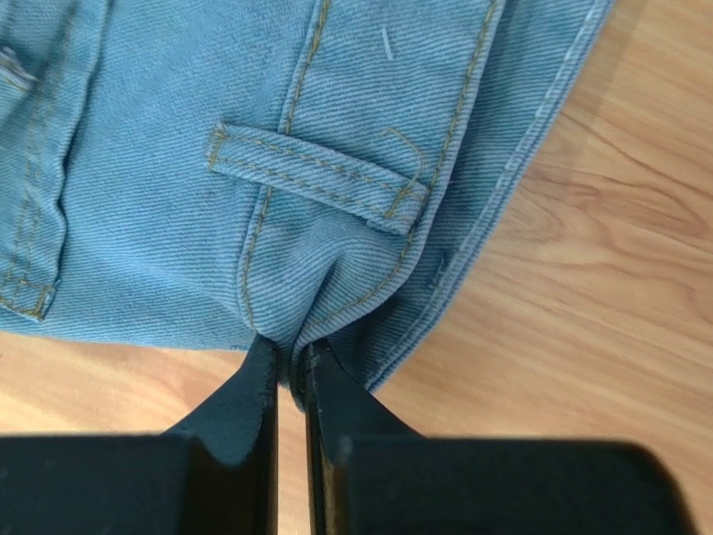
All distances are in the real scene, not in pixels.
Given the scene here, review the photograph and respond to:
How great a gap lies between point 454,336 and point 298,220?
0.063m

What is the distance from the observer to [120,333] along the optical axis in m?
0.174

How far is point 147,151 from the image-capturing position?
16.0 cm

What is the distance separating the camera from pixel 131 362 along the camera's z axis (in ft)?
0.616

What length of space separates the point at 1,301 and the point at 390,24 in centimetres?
15.5

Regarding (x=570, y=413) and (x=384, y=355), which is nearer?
(x=384, y=355)

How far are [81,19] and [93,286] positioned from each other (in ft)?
0.274

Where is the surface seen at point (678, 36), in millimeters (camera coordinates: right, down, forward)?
(81, -59, 146)

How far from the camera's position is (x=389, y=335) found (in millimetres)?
157

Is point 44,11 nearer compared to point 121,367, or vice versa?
point 44,11

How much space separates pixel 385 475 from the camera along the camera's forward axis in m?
0.033

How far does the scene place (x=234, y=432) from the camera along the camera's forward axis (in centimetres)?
7.6

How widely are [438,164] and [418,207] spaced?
13 millimetres

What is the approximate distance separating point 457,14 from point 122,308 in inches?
5.25

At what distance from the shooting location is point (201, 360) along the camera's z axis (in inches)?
7.29

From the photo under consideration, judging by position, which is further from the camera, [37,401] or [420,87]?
[37,401]

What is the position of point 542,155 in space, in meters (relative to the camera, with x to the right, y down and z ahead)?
(0.051, -0.031, 0.157)

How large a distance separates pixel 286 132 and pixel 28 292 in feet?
0.348

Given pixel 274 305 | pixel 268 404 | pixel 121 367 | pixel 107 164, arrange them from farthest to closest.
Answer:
pixel 121 367, pixel 107 164, pixel 274 305, pixel 268 404

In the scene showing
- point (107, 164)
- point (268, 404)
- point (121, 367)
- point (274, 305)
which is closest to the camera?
point (268, 404)

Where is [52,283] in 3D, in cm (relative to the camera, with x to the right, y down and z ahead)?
(-10.3, 0.5, 17.3)

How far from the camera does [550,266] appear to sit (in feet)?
0.543

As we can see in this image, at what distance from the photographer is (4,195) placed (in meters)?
0.170
